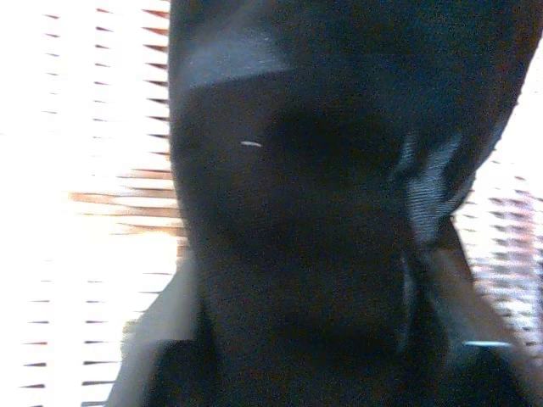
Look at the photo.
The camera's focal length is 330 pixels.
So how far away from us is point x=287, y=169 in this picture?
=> 6.9 centimeters
